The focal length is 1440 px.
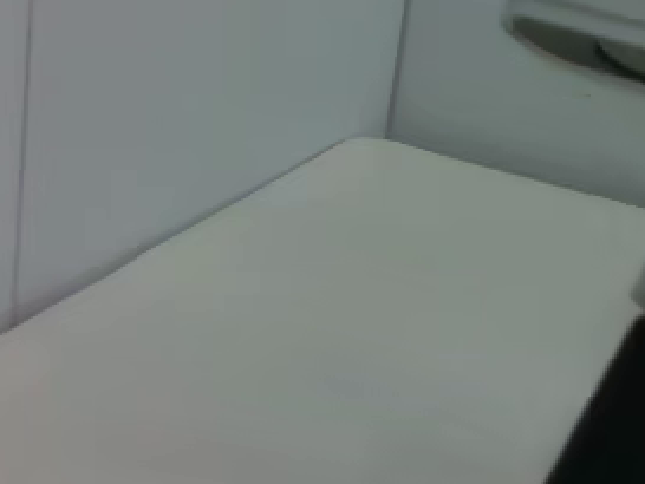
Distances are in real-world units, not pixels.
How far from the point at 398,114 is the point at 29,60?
0.41 m

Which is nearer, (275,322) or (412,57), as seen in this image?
(275,322)

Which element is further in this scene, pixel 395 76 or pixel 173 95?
pixel 395 76

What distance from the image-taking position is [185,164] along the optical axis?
2.458ft

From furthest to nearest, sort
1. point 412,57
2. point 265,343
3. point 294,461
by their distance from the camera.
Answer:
point 412,57
point 265,343
point 294,461

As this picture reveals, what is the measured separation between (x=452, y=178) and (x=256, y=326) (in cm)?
26.6

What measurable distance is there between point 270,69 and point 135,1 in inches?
6.14

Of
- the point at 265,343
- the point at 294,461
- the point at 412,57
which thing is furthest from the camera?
the point at 412,57

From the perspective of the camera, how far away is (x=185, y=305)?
692 mm

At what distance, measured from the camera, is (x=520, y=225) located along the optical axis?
0.85 meters

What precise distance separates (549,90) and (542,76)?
0.035 ft

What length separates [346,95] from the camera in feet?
2.99

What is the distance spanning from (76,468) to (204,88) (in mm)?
250

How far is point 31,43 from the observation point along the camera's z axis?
1.960 ft

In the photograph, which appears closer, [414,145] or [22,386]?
[22,386]

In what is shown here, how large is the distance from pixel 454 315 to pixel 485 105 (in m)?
0.26

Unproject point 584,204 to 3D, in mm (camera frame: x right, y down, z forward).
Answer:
(165, -24, 895)

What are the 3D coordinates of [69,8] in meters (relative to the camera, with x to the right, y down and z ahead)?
(-0.105, -0.098, 0.612)

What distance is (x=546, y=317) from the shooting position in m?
0.73

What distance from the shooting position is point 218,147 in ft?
2.55

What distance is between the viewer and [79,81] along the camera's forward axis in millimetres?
635

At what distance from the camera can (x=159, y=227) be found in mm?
745

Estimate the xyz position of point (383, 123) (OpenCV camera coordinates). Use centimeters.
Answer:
(4.2, -8.2, 98.8)
